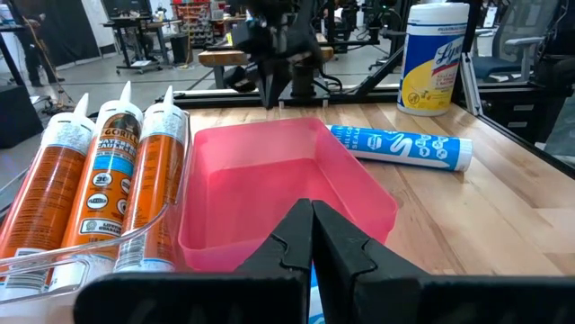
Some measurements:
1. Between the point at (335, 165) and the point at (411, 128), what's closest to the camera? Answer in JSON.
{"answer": "point at (335, 165)"}
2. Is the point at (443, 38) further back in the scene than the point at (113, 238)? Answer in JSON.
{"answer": true}
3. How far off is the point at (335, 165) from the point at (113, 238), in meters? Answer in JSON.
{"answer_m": 0.264}
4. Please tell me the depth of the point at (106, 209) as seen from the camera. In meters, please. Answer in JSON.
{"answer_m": 0.254}
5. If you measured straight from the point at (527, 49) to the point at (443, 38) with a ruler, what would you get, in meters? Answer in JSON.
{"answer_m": 2.742}
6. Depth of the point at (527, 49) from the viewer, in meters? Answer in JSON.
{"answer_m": 2.506}
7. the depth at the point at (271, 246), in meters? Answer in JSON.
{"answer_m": 0.069}
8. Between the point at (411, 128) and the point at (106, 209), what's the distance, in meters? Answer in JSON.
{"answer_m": 0.534}
